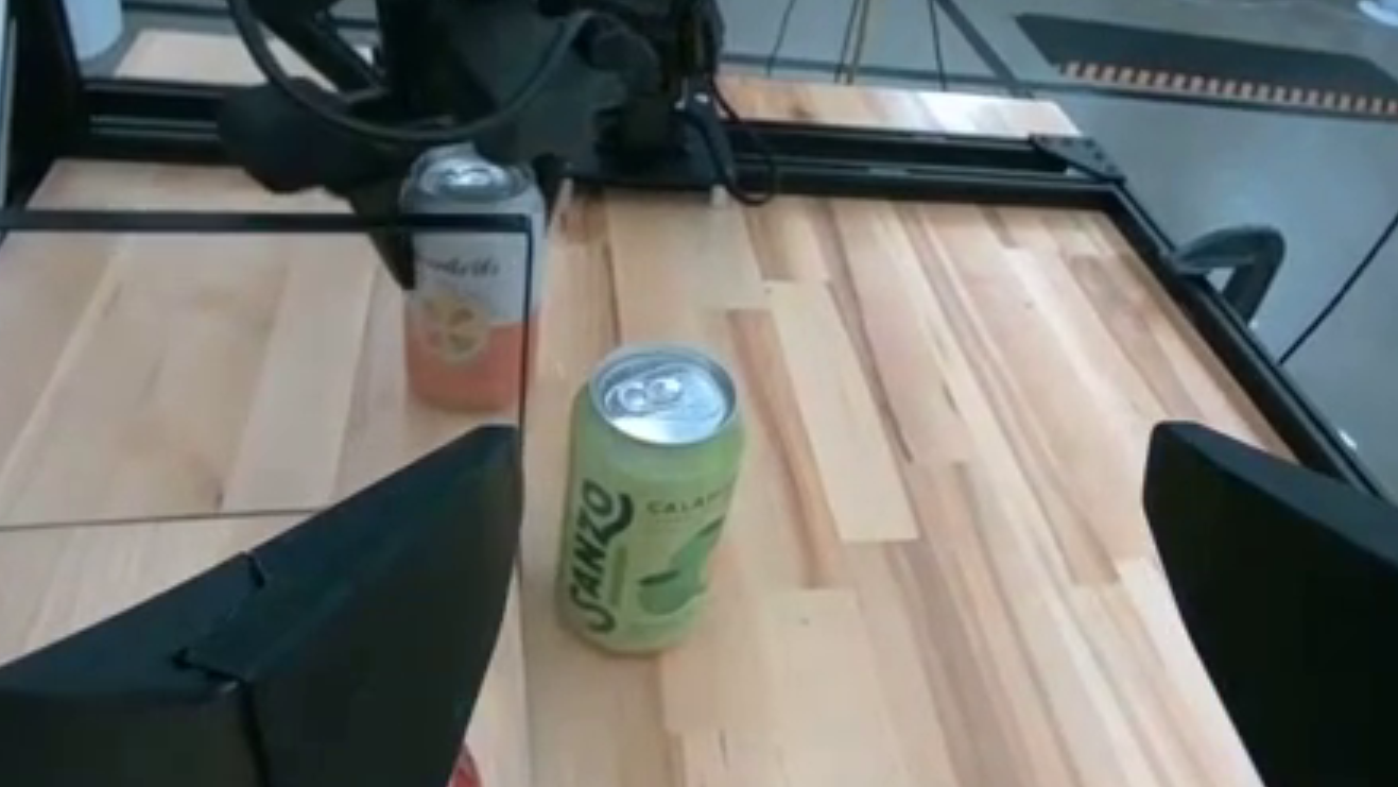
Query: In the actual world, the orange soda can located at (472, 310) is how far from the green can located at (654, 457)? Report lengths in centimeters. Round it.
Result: 15 cm
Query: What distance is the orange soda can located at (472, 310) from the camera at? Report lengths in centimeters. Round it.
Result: 46 cm
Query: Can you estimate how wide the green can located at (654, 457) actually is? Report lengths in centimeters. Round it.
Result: 6 cm
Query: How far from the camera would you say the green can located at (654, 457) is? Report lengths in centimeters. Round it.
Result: 36 cm
